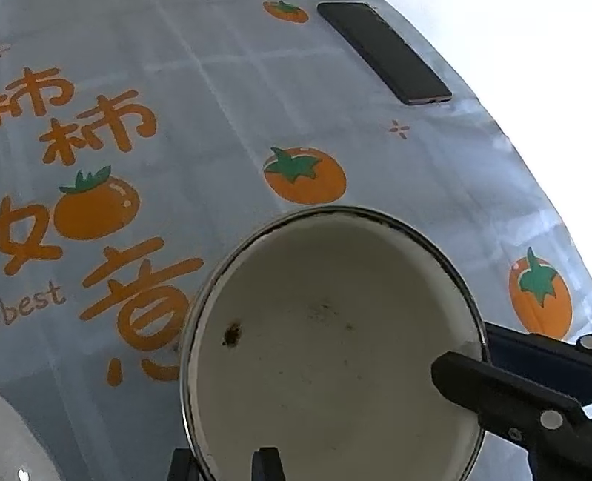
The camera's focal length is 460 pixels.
Q: Order point (524, 33) and point (87, 34) by distance to the camera: which is closest?
A: point (87, 34)
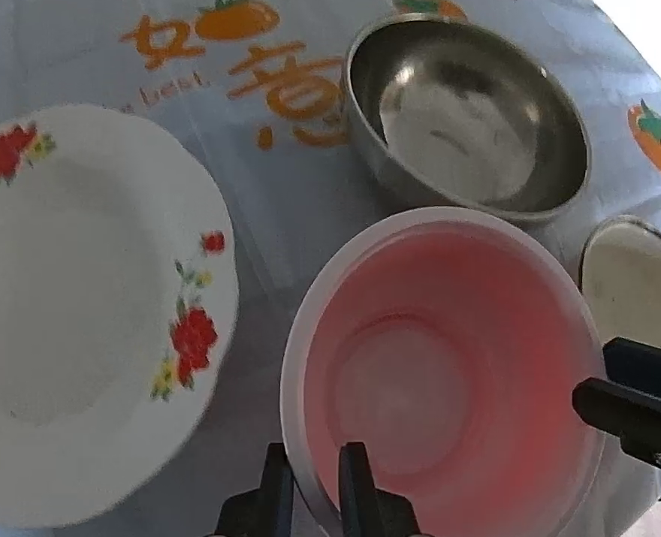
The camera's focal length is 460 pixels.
Q: Order point (306, 104) and point (23, 466) by distance to the camera: which is closest?
A: point (23, 466)
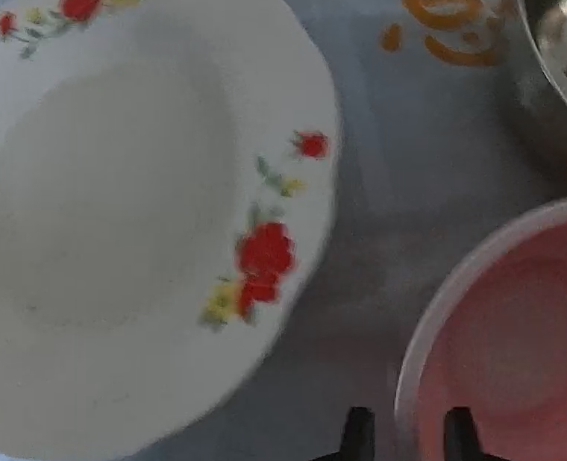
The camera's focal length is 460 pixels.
Q: Order point (370, 63) and point (530, 75) by distance to the camera: which is closest?
A: point (530, 75)
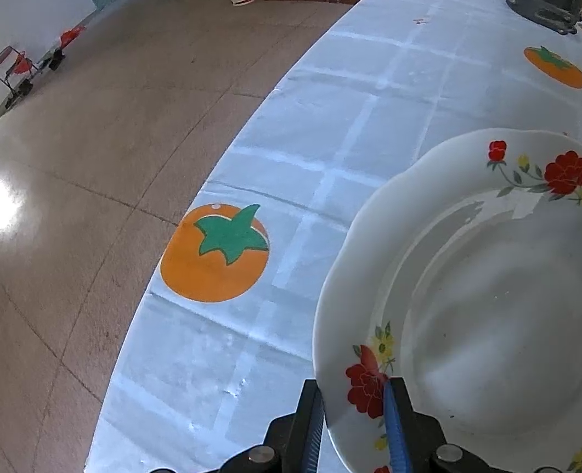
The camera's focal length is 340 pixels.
Q: Order point (133, 439) and point (159, 58) by distance to the camera: which is closest?
A: point (133, 439)
